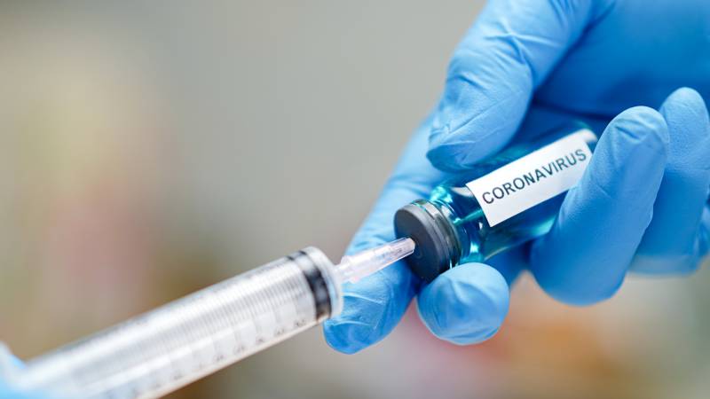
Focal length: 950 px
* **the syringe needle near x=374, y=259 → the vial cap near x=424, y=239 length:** 13 millimeters
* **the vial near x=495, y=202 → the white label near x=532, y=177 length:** 14 millimeters
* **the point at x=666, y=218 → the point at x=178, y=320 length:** 133 millimeters
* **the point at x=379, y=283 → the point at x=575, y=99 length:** 94 millimeters
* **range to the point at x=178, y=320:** 212 millimeters
